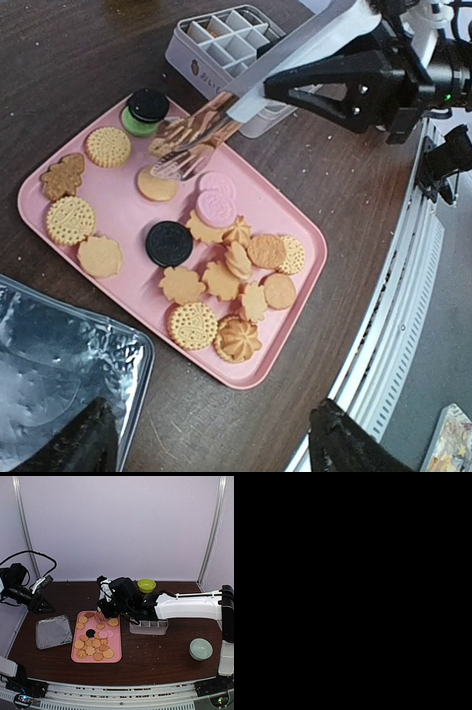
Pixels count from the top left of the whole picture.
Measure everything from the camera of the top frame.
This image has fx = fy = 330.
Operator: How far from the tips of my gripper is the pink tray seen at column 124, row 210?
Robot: 26 centimetres
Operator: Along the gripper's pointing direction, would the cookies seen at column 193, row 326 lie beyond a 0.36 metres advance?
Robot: No
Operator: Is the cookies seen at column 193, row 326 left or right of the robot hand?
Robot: Left
